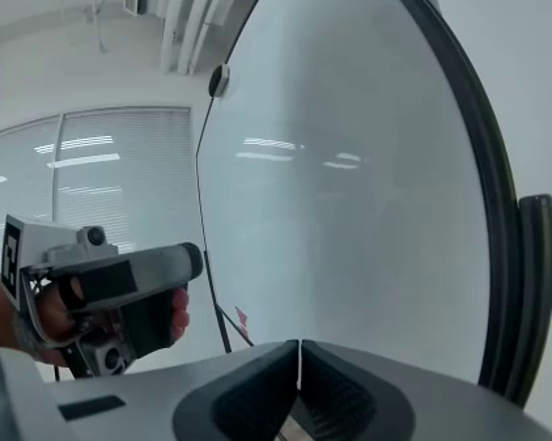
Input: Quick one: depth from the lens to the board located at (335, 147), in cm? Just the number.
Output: 20.6
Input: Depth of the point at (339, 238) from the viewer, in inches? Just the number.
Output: 8.3
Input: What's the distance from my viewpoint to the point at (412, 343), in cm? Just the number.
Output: 13.2
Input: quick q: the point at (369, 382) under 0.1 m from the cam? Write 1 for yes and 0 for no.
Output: 1
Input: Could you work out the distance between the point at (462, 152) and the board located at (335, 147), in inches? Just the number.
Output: 5.0
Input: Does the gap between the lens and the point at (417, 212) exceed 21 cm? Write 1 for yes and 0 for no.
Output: 0
